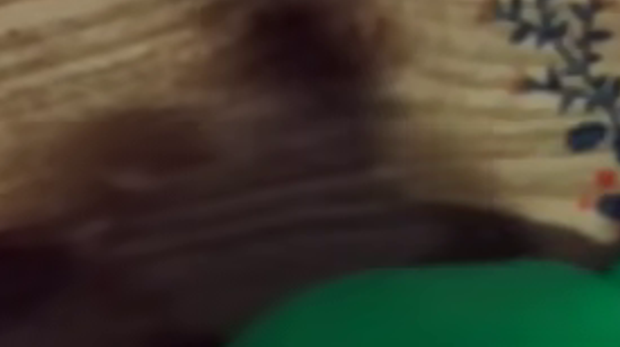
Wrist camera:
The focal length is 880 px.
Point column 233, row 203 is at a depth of 0.15m.
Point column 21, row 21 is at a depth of 0.14m.
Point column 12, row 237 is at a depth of 0.15m.
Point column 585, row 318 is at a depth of 0.11m.
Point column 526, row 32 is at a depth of 0.14m.
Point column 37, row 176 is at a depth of 0.15m.
